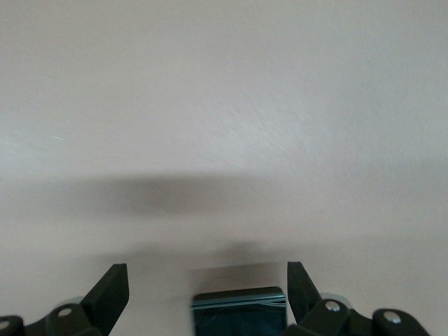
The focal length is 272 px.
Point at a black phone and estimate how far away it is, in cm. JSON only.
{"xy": [239, 312], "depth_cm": 18.8}
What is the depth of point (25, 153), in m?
0.194
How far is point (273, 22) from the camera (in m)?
0.196
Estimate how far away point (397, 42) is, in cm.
19.9
